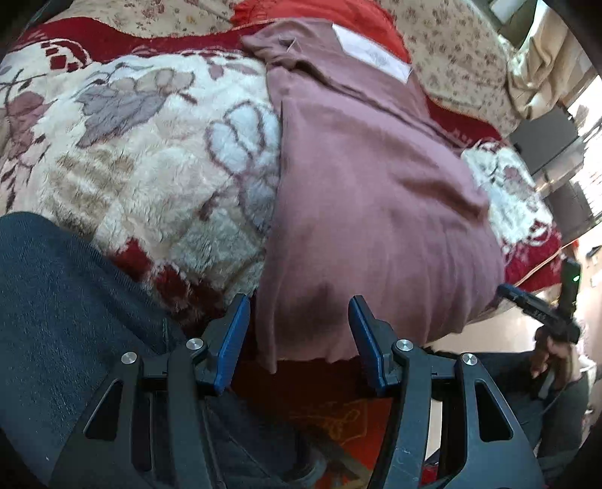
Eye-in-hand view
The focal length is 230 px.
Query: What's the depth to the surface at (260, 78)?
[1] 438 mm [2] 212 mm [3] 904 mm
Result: 2
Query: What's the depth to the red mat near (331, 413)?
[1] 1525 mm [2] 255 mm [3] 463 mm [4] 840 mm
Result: 3
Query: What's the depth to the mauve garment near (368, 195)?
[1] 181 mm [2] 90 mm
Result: 1
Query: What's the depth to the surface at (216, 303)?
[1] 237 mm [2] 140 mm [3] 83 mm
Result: 2
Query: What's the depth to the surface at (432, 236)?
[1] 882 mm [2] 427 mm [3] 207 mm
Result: 3
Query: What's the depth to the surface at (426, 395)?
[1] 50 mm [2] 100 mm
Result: 1
